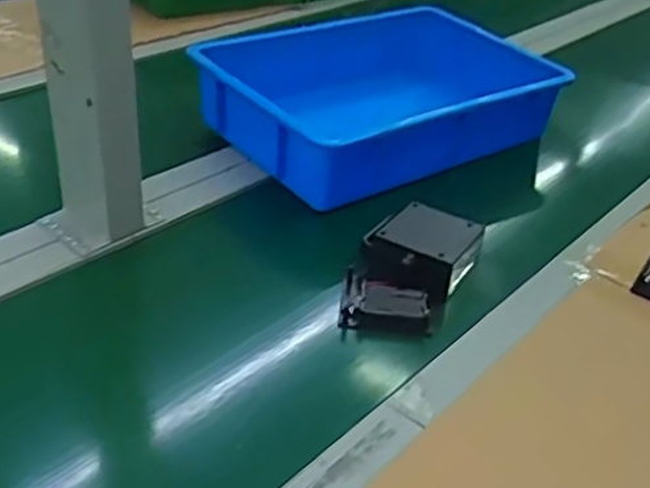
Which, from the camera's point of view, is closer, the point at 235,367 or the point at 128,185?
the point at 128,185

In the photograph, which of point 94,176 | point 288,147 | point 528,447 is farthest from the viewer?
point 528,447

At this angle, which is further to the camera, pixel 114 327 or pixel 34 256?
pixel 114 327

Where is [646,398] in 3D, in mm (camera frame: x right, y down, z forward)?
(353, 170, 838)

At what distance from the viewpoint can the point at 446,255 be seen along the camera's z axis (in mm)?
682

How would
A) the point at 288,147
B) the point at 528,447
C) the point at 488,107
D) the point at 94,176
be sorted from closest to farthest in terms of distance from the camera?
the point at 94,176, the point at 288,147, the point at 488,107, the point at 528,447

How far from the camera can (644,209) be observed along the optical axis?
2.784 feet

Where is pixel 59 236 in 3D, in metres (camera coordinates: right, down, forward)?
(-0.249, -0.007, 0.725)

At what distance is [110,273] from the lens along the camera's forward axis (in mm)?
917

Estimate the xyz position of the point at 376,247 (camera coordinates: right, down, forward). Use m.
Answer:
(0.048, 0.003, 0.709)

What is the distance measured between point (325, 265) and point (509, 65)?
0.384m

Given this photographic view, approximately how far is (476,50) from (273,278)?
0.446 meters

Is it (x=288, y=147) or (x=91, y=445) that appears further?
(x=91, y=445)

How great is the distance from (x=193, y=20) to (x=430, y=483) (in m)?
0.860

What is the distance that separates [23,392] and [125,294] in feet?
0.602

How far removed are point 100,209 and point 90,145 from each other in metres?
0.065

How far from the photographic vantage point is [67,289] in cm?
92.8

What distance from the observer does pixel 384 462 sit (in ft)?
1.747

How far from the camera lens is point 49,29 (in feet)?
2.106

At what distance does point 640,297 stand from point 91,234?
519 mm

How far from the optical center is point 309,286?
2.880 ft

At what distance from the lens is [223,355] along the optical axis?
931 millimetres

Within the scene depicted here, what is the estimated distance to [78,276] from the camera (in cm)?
92.3
